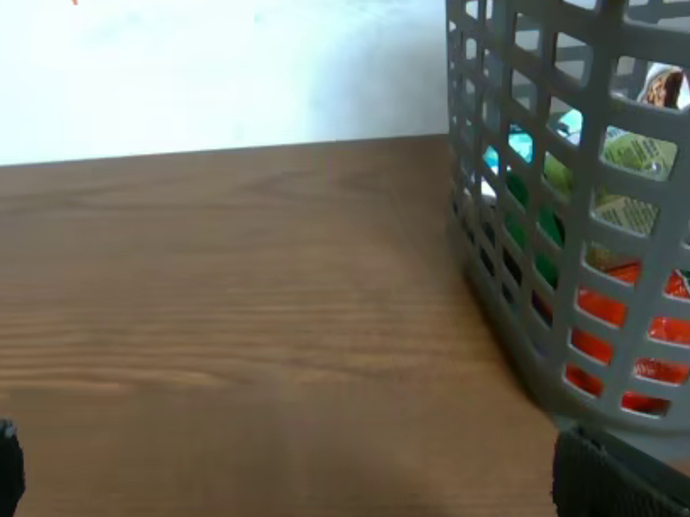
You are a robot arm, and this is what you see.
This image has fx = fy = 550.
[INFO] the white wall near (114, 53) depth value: 539 millimeters
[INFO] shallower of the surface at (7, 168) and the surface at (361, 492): the surface at (361, 492)
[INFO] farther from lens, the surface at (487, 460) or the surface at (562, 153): the surface at (487, 460)
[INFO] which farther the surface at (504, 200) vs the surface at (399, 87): the surface at (399, 87)
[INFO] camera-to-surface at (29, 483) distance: 264 millimeters
